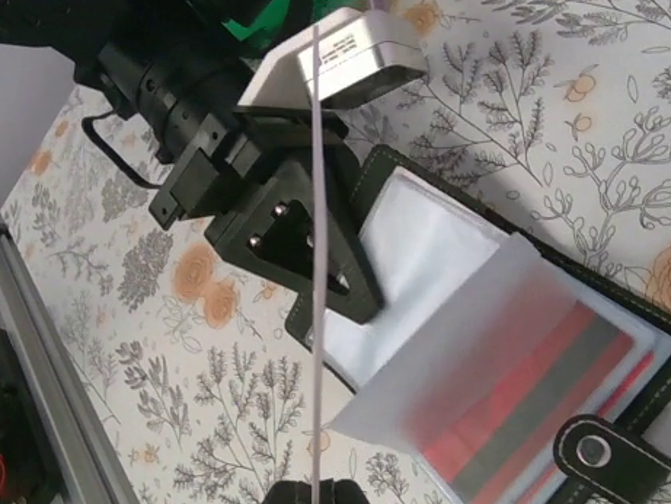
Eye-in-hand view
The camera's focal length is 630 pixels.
is the spot at x=181, y=26 further away than 60 centimeters from cam
True or false? Answer: false
is the spot at x=13, y=299 further away than 30 centimeters from cam
True or false? Answer: true
is the spot at x=300, y=115 further away than 50 centimeters from cam
True or false? Answer: false
is the spot at x=246, y=77 further away than 10 centimeters from cam
True or false? Answer: true
